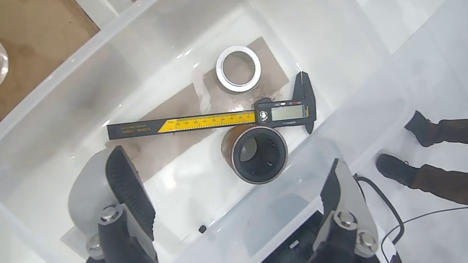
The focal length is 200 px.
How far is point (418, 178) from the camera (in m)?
0.909
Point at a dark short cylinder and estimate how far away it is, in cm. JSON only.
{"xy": [257, 156], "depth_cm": 22.4}
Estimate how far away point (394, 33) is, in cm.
26.0
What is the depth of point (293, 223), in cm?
15.9
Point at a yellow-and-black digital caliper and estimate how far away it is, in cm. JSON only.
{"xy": [218, 120], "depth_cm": 22.8}
